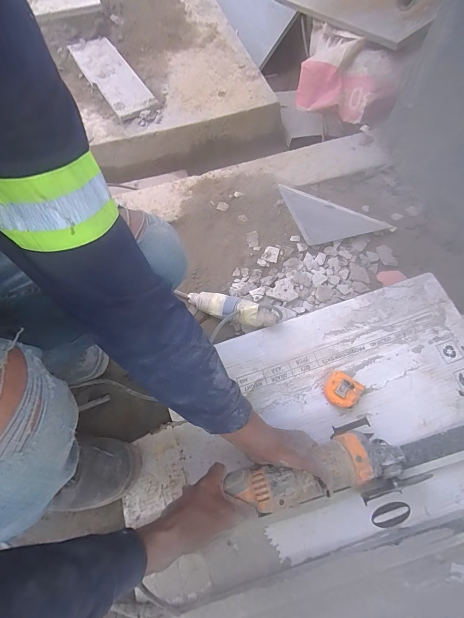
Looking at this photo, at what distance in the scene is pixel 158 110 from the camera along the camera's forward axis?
0.99m

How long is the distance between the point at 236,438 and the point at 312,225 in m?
0.51

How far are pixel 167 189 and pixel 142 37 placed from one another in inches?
32.23

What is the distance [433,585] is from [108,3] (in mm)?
1873

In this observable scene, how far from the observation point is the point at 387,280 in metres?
0.67

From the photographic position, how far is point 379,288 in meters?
0.62

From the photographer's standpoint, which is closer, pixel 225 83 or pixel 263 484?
pixel 263 484

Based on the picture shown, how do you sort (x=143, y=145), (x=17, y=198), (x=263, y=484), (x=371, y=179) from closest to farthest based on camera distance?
(x=17, y=198), (x=263, y=484), (x=371, y=179), (x=143, y=145)

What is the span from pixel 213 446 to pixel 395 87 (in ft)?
3.12

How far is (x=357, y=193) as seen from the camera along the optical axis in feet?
2.60

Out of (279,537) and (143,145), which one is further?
(143,145)

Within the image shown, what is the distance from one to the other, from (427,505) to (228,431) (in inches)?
14.32

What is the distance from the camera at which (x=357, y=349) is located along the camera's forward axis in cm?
57.8

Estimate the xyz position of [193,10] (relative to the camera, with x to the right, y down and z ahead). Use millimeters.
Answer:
(-156, -1209, 1232)

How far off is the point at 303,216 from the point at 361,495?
0.58m

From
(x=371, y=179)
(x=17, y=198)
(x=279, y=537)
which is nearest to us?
(x=17, y=198)

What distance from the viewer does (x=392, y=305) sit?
60.8 centimetres

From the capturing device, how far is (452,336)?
1.913 ft

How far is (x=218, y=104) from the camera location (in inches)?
39.75

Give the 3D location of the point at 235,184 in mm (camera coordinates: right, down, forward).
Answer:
(9, -332, 808)

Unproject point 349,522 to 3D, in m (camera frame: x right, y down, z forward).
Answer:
(0.190, 0.345, 0.491)

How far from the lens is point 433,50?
2.119 ft

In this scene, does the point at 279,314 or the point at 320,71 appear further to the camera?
the point at 320,71
